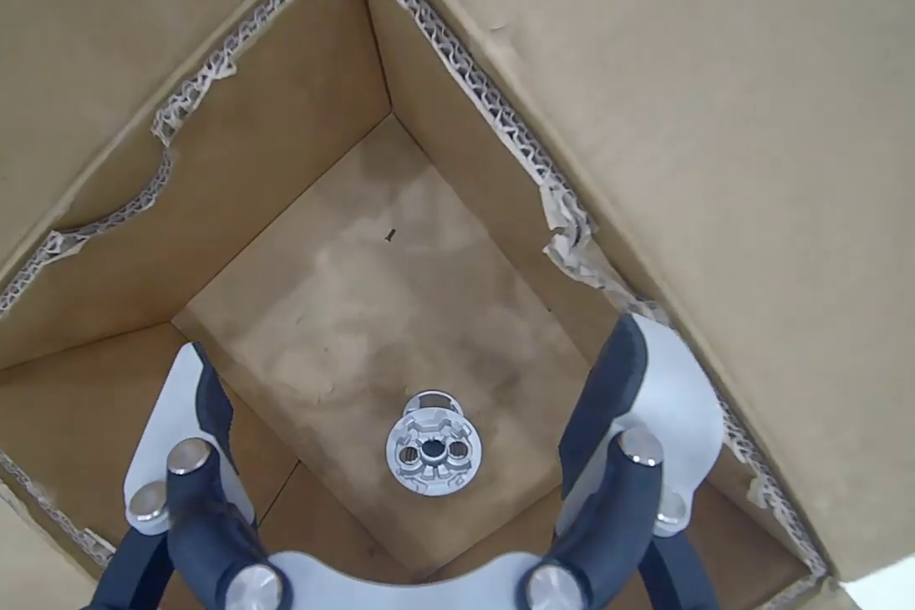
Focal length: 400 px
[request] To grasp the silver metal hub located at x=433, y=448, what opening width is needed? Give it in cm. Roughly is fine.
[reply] 6 centimetres.
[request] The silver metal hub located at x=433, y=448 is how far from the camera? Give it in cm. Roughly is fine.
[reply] 24 centimetres.
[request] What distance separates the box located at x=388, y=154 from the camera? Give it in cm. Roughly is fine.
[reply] 27 centimetres.
